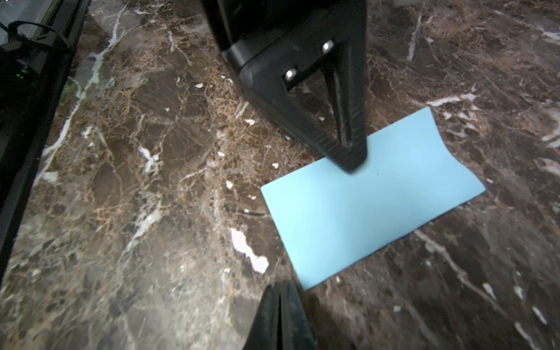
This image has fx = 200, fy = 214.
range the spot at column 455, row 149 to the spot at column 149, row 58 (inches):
11
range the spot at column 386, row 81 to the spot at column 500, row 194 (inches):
4
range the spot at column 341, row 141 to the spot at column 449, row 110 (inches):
4
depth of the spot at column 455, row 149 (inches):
5
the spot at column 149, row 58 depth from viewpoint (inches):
8
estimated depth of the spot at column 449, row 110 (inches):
6
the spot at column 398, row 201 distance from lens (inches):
5
